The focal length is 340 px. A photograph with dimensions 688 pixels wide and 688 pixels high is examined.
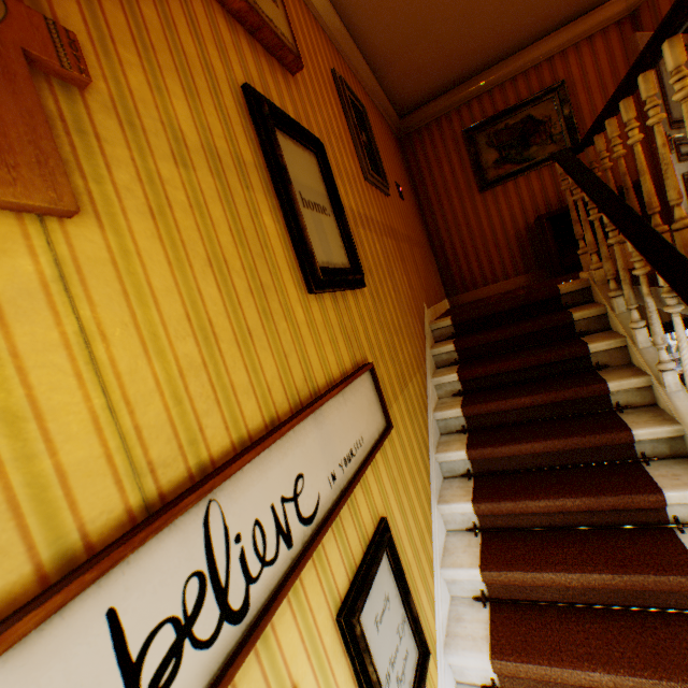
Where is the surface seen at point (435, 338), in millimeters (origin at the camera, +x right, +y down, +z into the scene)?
(1076, -69, 4027)

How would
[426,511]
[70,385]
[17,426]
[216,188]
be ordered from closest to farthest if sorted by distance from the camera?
[17,426] → [70,385] → [216,188] → [426,511]

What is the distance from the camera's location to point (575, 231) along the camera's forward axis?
11.3 feet

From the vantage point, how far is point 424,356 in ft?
11.3

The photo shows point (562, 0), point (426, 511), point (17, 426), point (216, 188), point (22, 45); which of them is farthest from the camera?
point (562, 0)

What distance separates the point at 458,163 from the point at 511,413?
4.38m

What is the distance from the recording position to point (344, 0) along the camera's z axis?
3242 mm

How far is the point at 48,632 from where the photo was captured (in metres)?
0.55

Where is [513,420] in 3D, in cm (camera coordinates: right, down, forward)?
(142, 65, 289)

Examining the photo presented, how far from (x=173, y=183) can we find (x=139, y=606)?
110cm

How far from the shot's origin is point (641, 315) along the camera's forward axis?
4.98 m

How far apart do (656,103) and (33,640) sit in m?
3.39

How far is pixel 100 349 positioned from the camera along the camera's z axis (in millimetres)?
761

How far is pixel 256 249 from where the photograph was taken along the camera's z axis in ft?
4.52

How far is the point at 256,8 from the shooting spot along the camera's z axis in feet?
5.76

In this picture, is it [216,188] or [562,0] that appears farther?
[562,0]

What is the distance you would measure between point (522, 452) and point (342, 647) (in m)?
1.90

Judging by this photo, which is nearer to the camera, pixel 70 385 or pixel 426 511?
pixel 70 385

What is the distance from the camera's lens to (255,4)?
1.75 m

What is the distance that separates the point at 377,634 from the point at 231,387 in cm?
121

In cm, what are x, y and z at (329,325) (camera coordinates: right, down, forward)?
(-7, -10, 178)

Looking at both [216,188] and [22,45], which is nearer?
[22,45]

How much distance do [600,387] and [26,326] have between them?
3186mm
